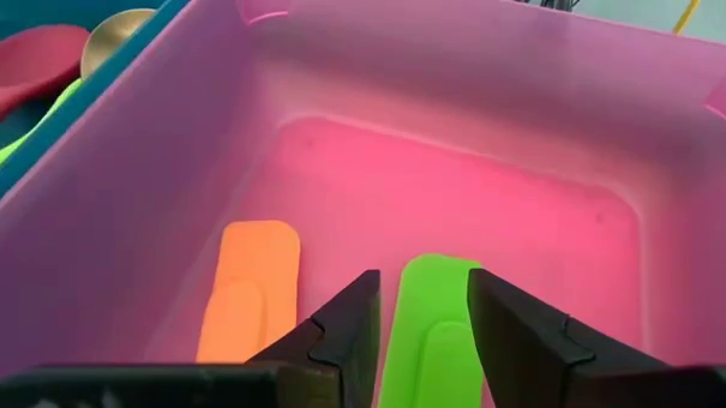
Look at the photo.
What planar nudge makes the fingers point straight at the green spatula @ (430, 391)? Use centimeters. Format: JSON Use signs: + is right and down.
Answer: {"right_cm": 0.4, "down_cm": 4.0}
